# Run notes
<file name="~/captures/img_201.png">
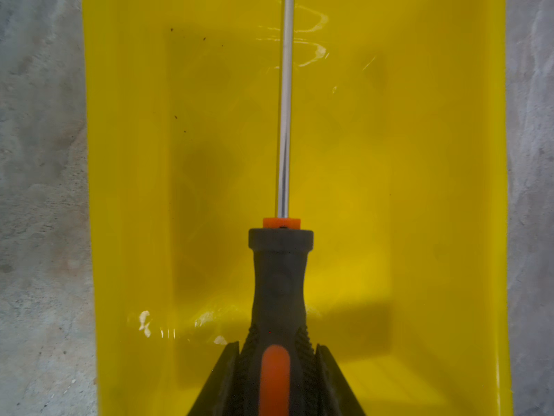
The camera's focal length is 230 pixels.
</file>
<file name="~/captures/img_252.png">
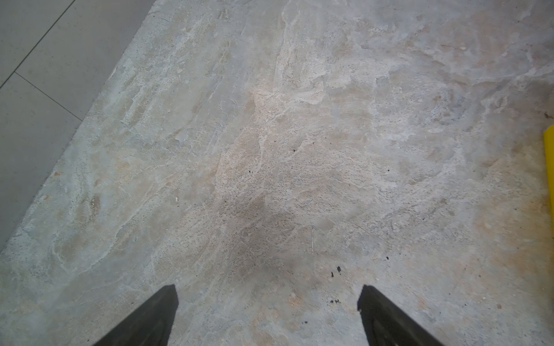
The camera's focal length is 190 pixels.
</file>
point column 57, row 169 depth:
24 centimeters.
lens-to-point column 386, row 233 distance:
20 centimeters.
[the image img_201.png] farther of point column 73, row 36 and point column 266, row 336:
Point column 73, row 36.
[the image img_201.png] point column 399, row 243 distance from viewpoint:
16 centimeters.
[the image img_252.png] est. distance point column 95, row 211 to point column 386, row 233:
31 centimeters.
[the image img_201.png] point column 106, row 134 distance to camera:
8 centimeters.
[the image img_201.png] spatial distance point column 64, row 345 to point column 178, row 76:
17 centimeters.
